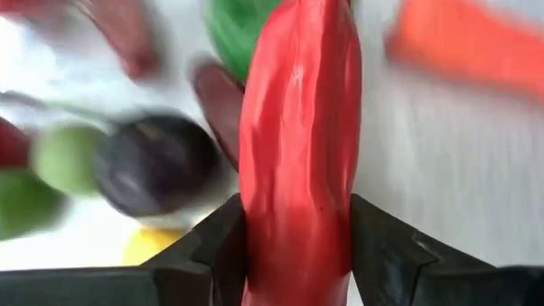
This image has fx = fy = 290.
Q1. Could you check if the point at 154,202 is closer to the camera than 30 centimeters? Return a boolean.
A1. True

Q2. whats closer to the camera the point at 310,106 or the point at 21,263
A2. I'd say the point at 310,106.

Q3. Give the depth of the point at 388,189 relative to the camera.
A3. I'd say 16.8 centimeters.

